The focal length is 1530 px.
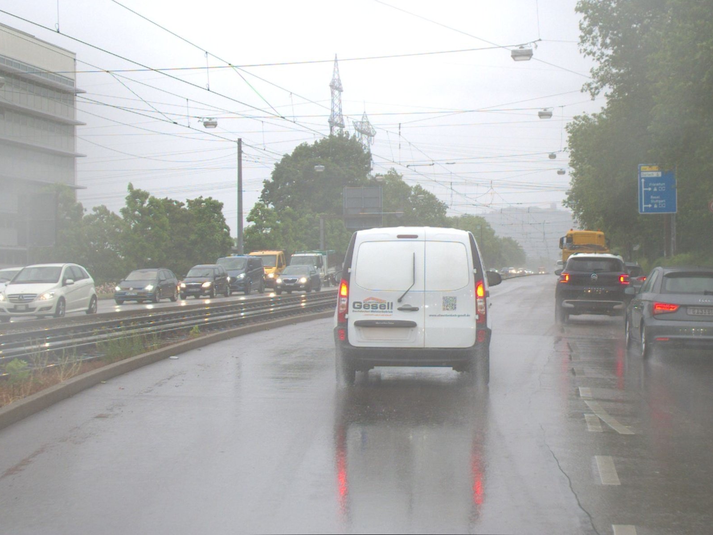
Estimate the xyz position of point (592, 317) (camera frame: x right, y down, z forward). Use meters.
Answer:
(5.34, 1.12, 34.44)

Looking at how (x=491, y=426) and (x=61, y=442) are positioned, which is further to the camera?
(x=491, y=426)

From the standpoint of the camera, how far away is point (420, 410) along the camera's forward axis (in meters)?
16.4

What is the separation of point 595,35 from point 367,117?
1617 inches

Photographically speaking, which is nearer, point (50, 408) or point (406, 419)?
point (50, 408)

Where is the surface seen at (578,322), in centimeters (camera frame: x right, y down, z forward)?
(495, 121, 3397)

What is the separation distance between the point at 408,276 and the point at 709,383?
666cm

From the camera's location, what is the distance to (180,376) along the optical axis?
18.8 meters

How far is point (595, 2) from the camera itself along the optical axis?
5850 centimetres

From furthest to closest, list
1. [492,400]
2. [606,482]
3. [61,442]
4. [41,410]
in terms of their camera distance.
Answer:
[492,400] > [41,410] > [61,442] > [606,482]

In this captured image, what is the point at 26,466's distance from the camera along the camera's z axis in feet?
35.2

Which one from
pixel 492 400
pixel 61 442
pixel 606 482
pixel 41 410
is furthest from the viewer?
pixel 492 400

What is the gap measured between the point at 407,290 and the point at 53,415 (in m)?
4.17

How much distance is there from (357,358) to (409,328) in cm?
65

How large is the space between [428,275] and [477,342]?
0.89 metres

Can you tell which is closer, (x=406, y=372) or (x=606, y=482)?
(x=606, y=482)

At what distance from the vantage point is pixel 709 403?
21163 mm

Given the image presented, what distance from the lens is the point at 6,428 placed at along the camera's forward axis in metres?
12.3

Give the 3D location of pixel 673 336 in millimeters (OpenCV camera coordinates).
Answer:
(4395, 955, 21129)

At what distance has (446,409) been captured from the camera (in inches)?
637

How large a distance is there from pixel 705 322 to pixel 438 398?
6322mm

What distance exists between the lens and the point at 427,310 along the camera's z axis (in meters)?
16.2

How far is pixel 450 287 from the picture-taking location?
53.2 feet
